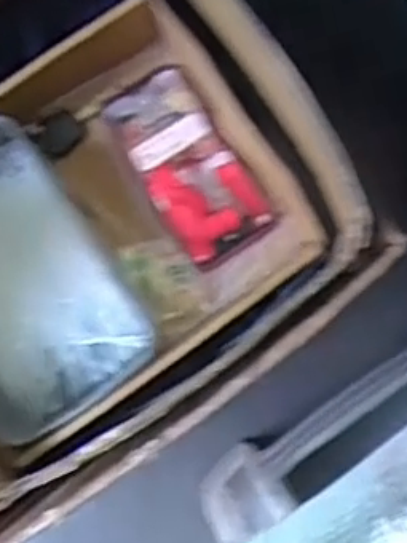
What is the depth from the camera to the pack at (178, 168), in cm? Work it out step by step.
Edges: (133, 86), (239, 246)
Physical span across the view: about 16.0 cm
Span in pixels = sqrt((239 - 133)^2 + (246 - 86)^2) = 192 px
Focal length: about 920 px
Distance = focal length * physical span / span in pixels = 920 * 16.0 / 192 = 76.7 cm
